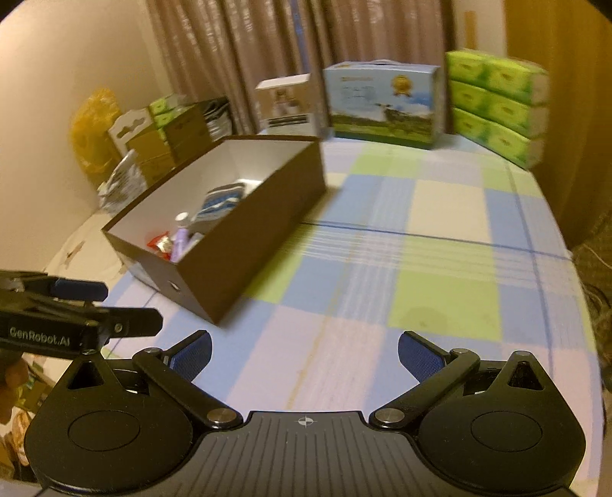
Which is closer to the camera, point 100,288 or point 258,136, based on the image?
point 100,288

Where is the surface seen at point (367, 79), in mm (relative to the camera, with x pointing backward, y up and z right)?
(-572, 441, 151)

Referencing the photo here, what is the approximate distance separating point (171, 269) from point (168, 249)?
7.77 inches

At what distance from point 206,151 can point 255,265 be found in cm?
31.3

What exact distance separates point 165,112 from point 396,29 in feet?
4.326

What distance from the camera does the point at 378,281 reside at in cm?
38.5

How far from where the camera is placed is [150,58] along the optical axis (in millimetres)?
1450

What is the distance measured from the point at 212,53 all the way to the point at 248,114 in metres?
0.497

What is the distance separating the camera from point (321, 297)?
0.383m

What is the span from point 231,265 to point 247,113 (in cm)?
161.5

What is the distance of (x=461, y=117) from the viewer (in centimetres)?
62.3

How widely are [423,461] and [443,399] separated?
2.6cm

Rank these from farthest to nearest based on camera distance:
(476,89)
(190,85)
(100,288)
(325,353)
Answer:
(190,85)
(476,89)
(325,353)
(100,288)

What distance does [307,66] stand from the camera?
1328 millimetres

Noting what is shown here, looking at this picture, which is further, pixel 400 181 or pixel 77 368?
pixel 400 181

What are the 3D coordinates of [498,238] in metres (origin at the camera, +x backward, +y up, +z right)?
(-0.391, 0.041, 0.319)

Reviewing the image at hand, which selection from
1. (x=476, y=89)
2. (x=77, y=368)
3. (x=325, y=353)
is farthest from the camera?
(x=476, y=89)

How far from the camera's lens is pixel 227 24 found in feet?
4.016

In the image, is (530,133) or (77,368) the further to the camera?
(530,133)

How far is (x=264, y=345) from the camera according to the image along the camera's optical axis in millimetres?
343

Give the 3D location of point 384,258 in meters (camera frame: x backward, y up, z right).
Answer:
(-0.413, 0.007, 0.119)

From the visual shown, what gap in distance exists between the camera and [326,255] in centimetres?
43.8

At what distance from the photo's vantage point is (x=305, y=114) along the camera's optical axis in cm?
67.1
